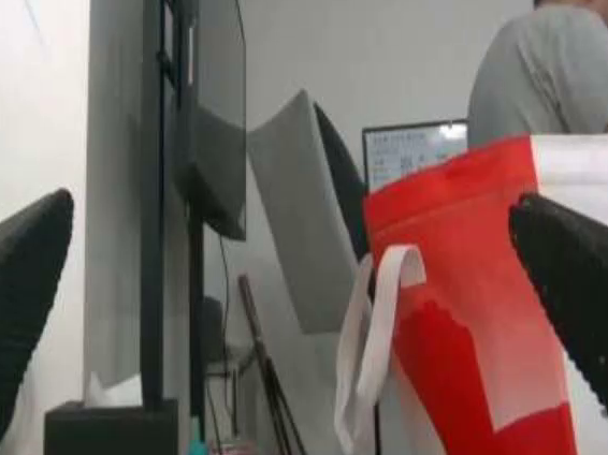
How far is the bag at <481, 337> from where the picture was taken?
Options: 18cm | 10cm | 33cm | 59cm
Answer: 33cm
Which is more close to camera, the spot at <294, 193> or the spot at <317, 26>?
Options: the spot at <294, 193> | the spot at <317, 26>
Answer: the spot at <294, 193>
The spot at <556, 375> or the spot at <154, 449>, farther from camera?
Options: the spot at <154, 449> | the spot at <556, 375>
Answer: the spot at <154, 449>
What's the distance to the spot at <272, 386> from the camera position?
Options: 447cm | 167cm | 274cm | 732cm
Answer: 274cm
